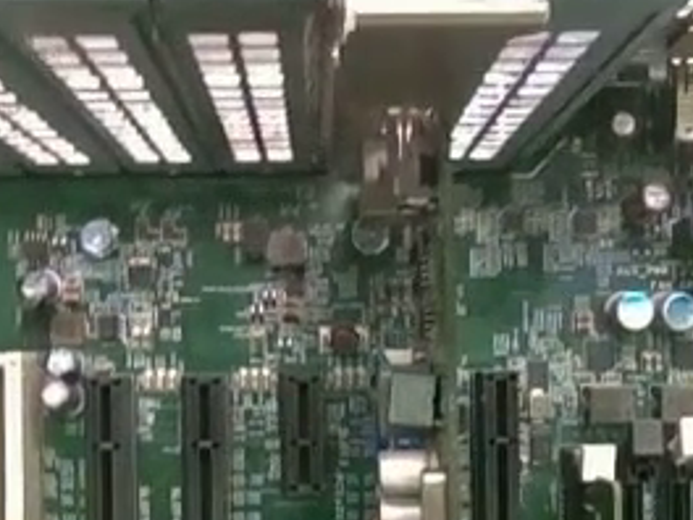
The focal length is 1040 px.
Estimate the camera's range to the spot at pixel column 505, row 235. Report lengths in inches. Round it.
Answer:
9 inches.
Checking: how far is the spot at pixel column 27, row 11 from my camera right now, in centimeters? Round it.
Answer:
12 centimeters.
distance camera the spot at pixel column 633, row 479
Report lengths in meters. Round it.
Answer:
0.20 meters.
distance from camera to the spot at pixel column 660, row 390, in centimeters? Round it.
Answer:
22 centimeters.
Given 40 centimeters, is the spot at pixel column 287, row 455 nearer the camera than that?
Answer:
Yes.
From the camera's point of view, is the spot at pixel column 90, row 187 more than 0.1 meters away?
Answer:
Yes.
